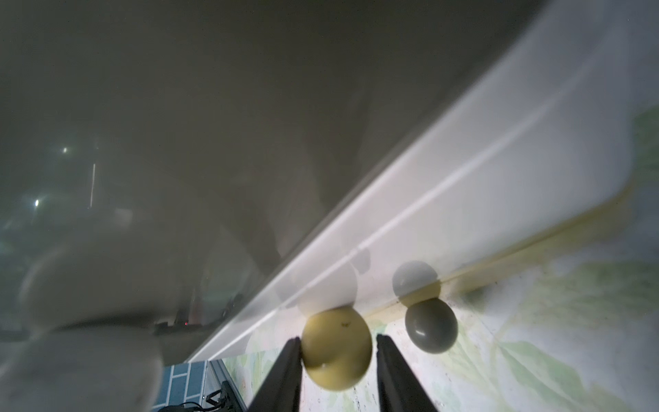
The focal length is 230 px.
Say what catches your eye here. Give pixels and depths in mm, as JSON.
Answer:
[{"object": "yellow knob", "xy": [337, 348], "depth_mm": 83}]

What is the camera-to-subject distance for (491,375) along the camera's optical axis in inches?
5.46

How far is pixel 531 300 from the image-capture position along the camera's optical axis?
0.422 ft

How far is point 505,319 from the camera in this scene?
0.450 feet

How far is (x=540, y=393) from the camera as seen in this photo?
121 millimetres

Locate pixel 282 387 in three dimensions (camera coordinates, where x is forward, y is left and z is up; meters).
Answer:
(0.068, 0.015, -0.048)

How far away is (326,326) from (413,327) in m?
0.07

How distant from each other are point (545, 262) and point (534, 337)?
3.9cm

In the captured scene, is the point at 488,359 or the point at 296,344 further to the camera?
the point at 488,359

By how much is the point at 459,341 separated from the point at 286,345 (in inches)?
5.01

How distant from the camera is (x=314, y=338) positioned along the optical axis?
0.09 meters

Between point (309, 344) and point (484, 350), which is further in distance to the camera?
point (484, 350)

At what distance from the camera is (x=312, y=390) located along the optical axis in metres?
0.27

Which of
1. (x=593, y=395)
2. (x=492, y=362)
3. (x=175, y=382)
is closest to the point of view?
(x=593, y=395)

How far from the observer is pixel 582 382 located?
0.362ft

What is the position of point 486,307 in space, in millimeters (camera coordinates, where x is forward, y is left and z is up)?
(146, -97, -55)

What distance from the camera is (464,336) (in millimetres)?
153
